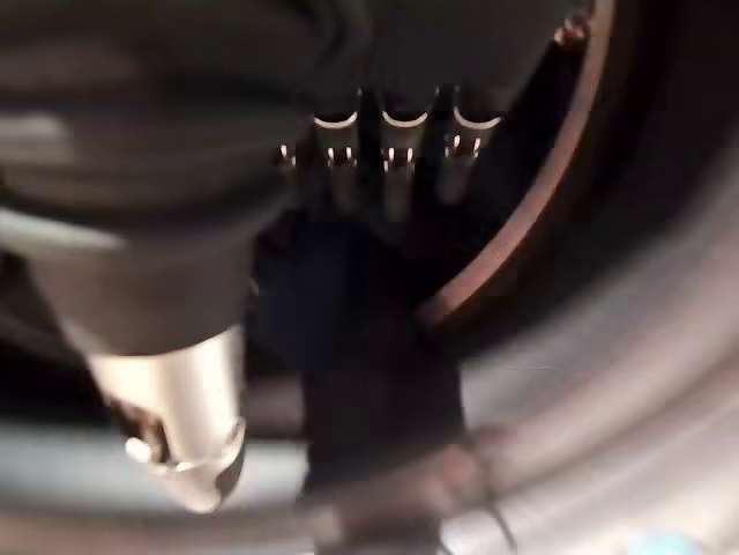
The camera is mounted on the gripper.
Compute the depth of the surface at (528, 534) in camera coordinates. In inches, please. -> Approximately 5.9 in.
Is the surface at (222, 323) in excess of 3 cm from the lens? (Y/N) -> Y.
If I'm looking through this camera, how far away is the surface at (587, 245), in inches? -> The depth is 5.7 in.
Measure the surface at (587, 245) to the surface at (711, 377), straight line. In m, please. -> Somewhere around 0.064 m.
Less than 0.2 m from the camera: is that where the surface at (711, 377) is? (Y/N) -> Y.
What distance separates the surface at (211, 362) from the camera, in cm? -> The surface at (211, 362) sits about 7.7 cm away.
